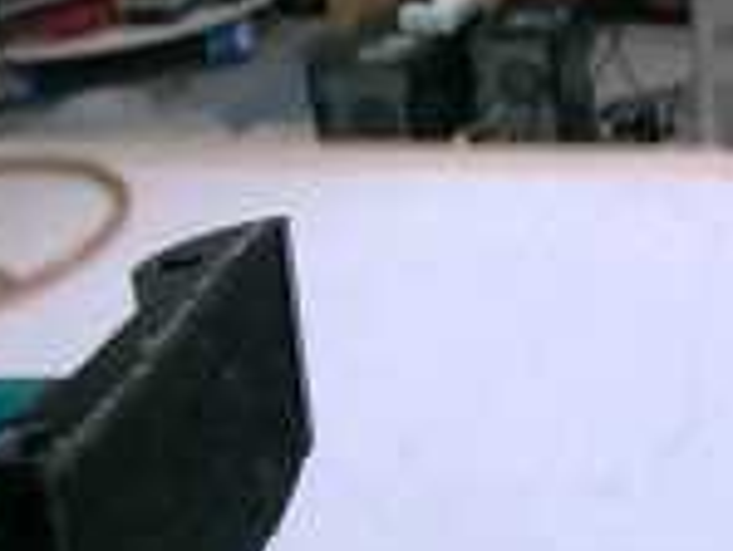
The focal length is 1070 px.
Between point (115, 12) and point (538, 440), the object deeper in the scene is point (115, 12).
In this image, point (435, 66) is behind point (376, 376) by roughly 53.8 inches.
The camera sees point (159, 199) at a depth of 19.1 inches.
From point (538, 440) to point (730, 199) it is 6.5 inches.
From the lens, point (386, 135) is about 65.8 inches away.
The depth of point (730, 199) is 16.0 inches.
